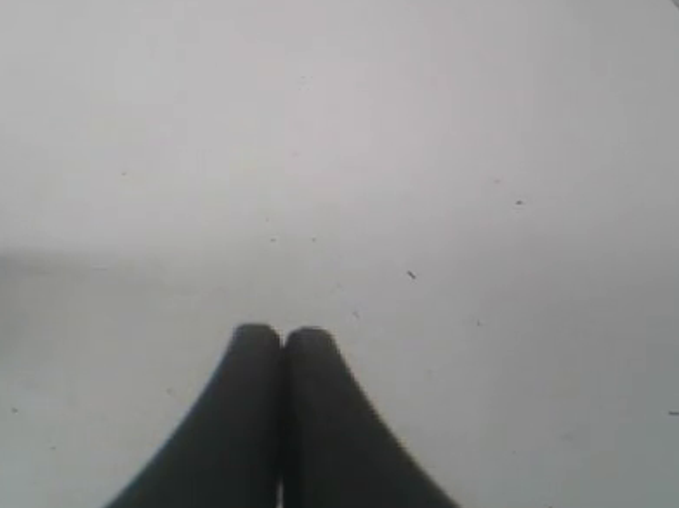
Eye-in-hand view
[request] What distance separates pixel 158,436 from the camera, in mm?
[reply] 312 millimeters
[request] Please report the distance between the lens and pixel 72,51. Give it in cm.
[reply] 51.9 centimeters
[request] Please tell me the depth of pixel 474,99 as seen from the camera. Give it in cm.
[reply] 49.7 centimeters
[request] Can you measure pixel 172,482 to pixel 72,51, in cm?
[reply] 48.8 centimeters
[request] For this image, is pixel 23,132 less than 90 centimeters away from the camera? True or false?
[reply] True
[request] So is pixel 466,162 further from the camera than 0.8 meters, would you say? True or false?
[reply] False
